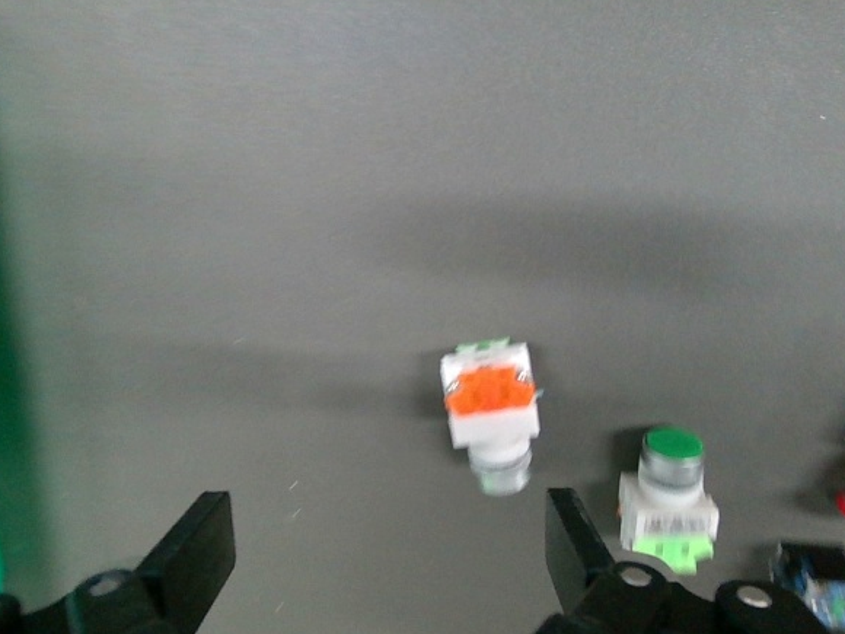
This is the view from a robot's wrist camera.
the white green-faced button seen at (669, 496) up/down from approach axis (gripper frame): Down: 1.0 in.
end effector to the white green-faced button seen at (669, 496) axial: 3.3 in.
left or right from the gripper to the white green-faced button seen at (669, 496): Right.
